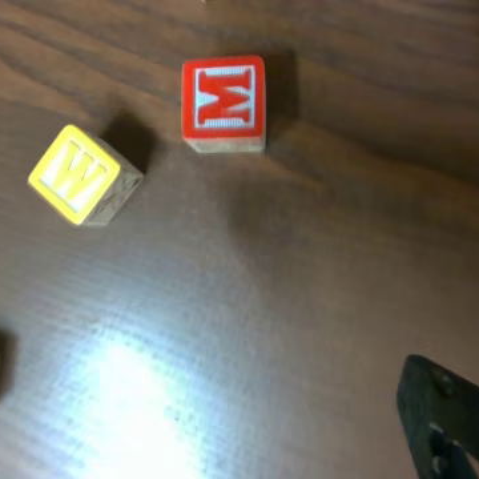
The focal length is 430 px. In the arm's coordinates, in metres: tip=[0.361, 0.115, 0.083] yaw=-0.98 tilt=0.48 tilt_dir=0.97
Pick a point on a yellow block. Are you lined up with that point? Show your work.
Yellow block: pixel (76, 170)
Going straight down, the gripper lands at: (224, 320)
Error right in the image ~ -0.056 m
Error up in the image ~ 0.063 m
Image right, in the arm's axes = (cos(yaw), sin(yaw)) = (cos(-0.98), sin(-0.98)) = (0.557, -0.830)
Image up, in the arm's axes = (-sin(yaw), cos(yaw)) = (0.830, 0.557)
Move = error right * image right + error up * image up = -0.056 * (0.557, -0.830) + 0.063 * (0.830, 0.557) = (0.021, 0.082) m
Target = tip + move = (0.361, 0.115) + (0.021, 0.082) = (0.382, 0.197) m
Distance to move = sqrt(0.021**2 + 0.082**2) = 0.085 m
Lined up (within 0.02 m)? 0.085 >= 0.02, so no
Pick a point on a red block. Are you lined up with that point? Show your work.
Red block: pixel (221, 80)
Going straight down, the gripper lands at: (224, 320)
Error right in the image ~ 0.002 m
Error up in the image ~ 0.093 m
Image right, in the arm's axes = (cos(yaw), sin(yaw)) = (cos(-0.98), sin(-0.98)) = (0.557, -0.830)
Image up, in the arm's axes = (-sin(yaw), cos(yaw)) = (0.830, 0.557)
Move = error right * image right + error up * image up = 0.002 * (0.557, -0.830) + 0.093 * (0.830, 0.557) = (0.078, 0.050) m
Target = tip + move = (0.361, 0.115) + (0.078, 0.050) = (0.439, 0.165) m
Distance to move = sqrt(0.078**2 + 0.050**2) = 0.093 m
Lined up (within 0.02 m)? 0.093 >= 0.02, so no
